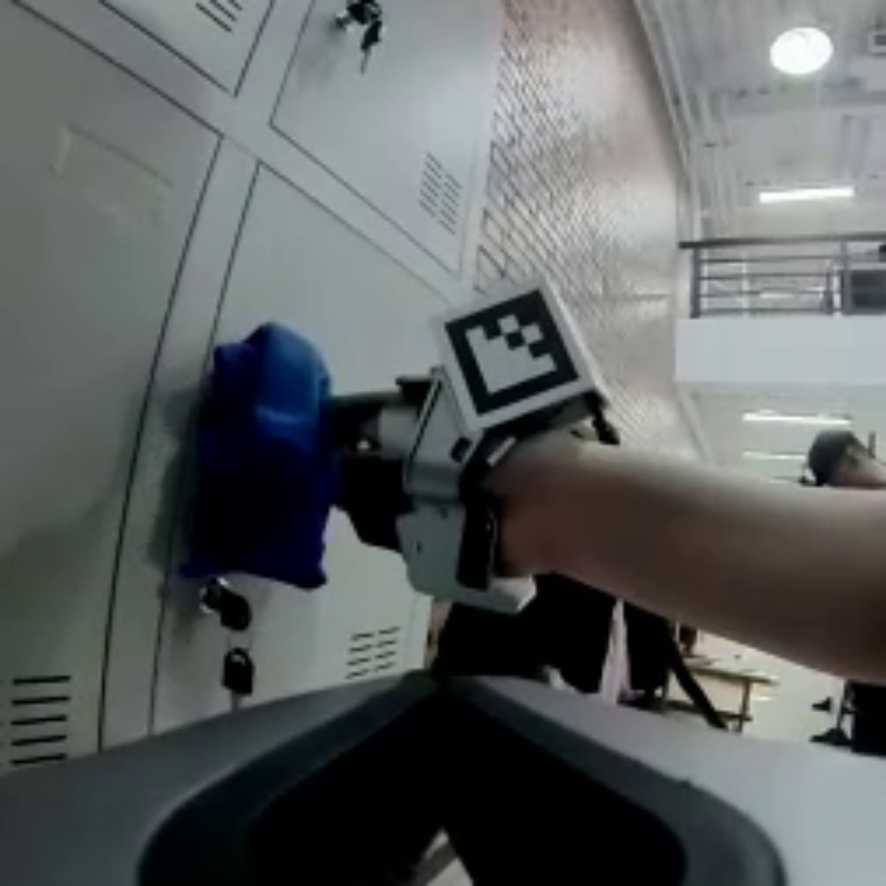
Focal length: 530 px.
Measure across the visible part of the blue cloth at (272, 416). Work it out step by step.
Physical size ~ 14.5 cm
Opposite edges: (254, 576), (283, 326)
Size in pixels = sqrt((283 - 254)**2 + (576 - 326)**2) = 252 px
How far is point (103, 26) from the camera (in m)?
0.215
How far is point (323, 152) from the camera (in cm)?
36.5
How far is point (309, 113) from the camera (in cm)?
35.0
